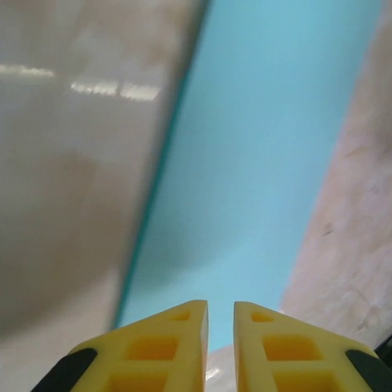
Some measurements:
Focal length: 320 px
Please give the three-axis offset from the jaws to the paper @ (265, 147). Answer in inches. 0.7 inches right, 1.4 inches up, 2.1 inches forward.
